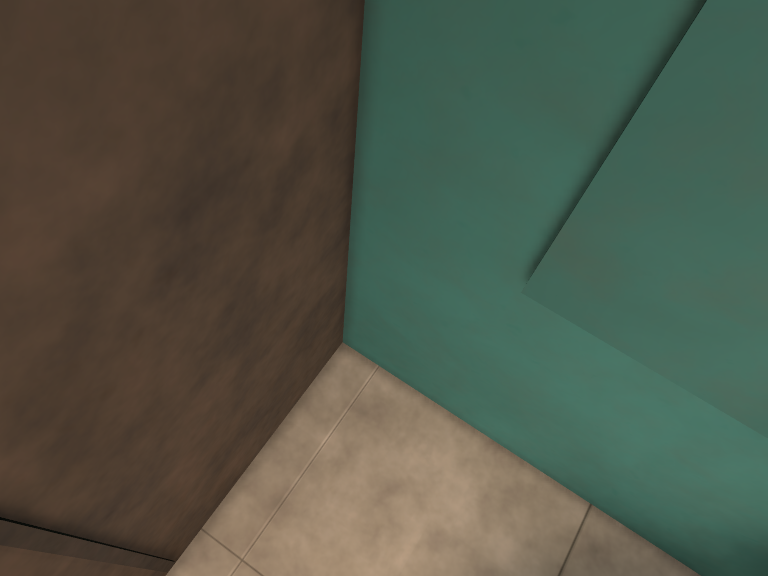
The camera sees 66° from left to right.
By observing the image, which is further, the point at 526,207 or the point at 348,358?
the point at 348,358

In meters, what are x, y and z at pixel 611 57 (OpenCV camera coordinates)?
(0.314, -0.318, 0.815)

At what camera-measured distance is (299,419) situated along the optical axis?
2139mm

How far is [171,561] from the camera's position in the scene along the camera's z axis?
1800mm

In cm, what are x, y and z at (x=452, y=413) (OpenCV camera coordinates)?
(25.5, 46.6, 219.7)

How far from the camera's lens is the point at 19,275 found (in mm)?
644

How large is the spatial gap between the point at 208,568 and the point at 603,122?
1764 mm

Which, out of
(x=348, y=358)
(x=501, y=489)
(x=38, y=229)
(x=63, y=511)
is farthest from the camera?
(x=348, y=358)

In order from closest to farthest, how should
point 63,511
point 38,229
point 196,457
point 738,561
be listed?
1. point 38,229
2. point 63,511
3. point 196,457
4. point 738,561

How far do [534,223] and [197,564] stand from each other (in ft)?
5.05

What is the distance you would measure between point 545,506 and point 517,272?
3.734 feet

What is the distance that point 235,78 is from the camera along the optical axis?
79.1 centimetres

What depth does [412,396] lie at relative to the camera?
7.271 feet

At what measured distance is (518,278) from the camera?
1.32m

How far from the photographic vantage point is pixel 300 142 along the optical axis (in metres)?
1.06

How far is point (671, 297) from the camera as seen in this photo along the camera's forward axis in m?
1.01

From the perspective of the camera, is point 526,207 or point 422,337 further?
point 422,337

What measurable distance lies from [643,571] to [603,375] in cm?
100.8

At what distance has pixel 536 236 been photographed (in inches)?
46.59

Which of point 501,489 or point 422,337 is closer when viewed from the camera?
point 422,337

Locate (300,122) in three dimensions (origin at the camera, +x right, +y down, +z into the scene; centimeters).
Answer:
(-14.4, -28.5, 101.8)

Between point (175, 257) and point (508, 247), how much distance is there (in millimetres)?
687

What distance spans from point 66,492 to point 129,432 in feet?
0.45
